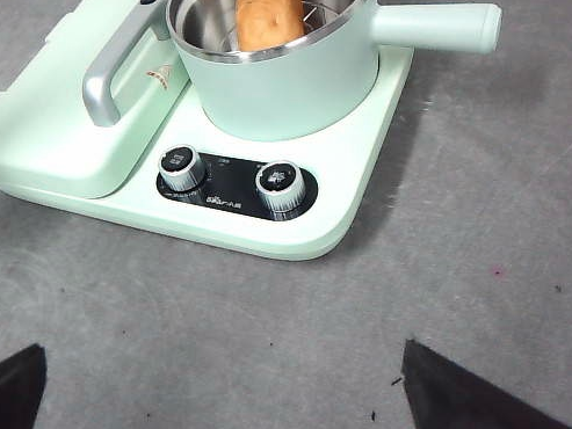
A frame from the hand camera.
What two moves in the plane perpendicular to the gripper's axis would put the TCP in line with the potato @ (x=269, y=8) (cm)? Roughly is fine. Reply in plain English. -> In gripper coordinates, pointing the fingers straight at the potato @ (x=269, y=8) calls for a shift of 3 cm to the right and 9 cm up.
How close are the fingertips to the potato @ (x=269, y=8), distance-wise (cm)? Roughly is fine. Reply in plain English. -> Measured from the fingertips, the potato @ (x=269, y=8) is 33 cm away.
